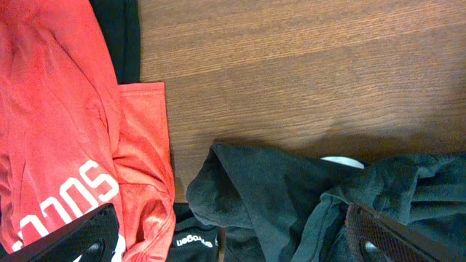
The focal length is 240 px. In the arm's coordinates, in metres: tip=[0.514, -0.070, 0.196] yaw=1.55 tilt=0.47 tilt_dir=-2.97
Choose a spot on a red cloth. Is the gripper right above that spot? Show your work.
Red cloth: pixel (84, 151)
Where the gripper would land: (246, 163)
Offset right in the picture ~ -0.192 m
Offset up in the picture ~ 0.008 m
Picture right, in the arm's axes = (cos(yaw), sin(yaw)) = (cos(1.55), sin(1.55)) = (0.021, 1.000)
Picture up, in the arm's axes = (-sin(yaw), cos(yaw)) = (-1.000, 0.021)
Move = offset right * picture right + offset up * picture up = -0.192 * (0.021, 1.000) + 0.008 * (-1.000, 0.021) = (-0.012, -0.192) m
New position = tip + move = (0.514, -0.070) + (-0.012, -0.192) = (0.502, -0.262) m
Distance to move = sqrt((-0.012)**2 + (-0.192)**2) = 0.192 m
Lined up (within 0.02 m)? 0.192 >= 0.02, so no
